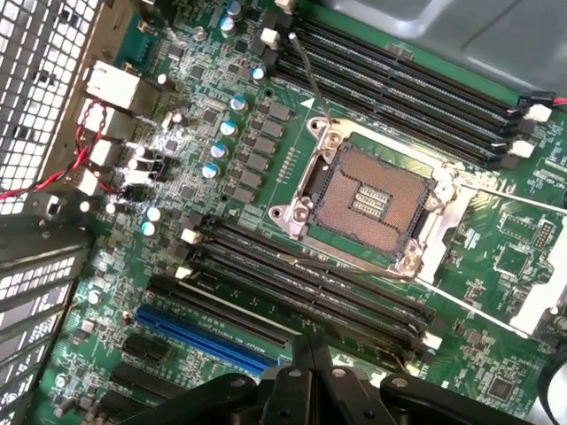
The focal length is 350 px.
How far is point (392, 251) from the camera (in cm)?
20.5
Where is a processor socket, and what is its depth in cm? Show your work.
Pixel: (370, 199)
Edges: (325, 182), (417, 221)
Size in pixels = sqrt((417 - 325)^2 + (221 - 182)^2) = 100 px
Physical size: about 5.9 cm
Depth = focal length * physical size / size in pixels = 350 * 5.9 / 100 = 20.6 cm
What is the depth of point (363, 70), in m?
0.196
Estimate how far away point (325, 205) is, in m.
0.204
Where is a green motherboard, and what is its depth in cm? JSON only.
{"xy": [500, 243], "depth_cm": 20.5}
